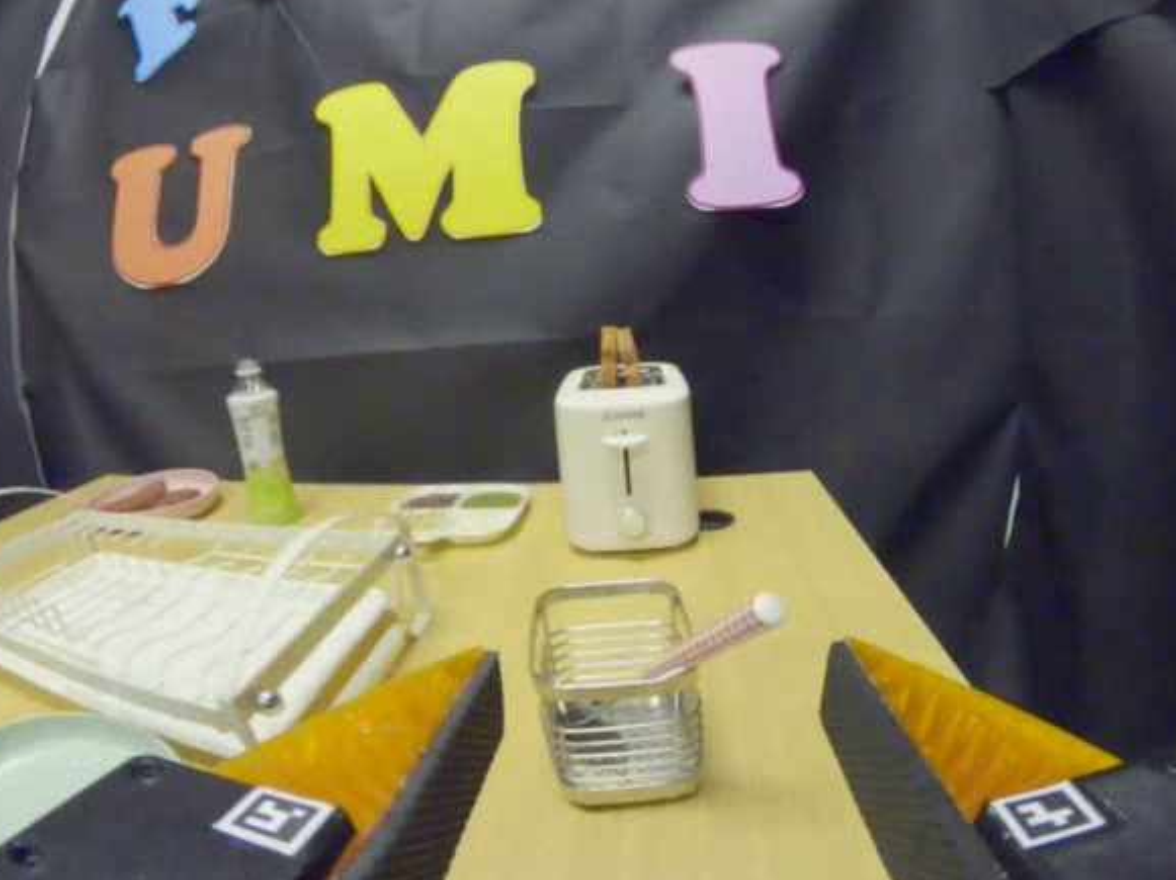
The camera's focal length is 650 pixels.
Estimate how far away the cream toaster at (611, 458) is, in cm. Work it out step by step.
Physical span ≈ 11.6 cm
Edge pixels: (558, 463), (693, 451)
Span in pixels = √((693 − 558)² + (463 − 451)²) = 136 px
Distance = focal length × physical span / span in pixels = 650 × 11.6 / 136 = 55.4 cm
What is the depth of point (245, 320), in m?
0.788
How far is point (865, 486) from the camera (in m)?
0.888
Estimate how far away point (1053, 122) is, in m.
0.649
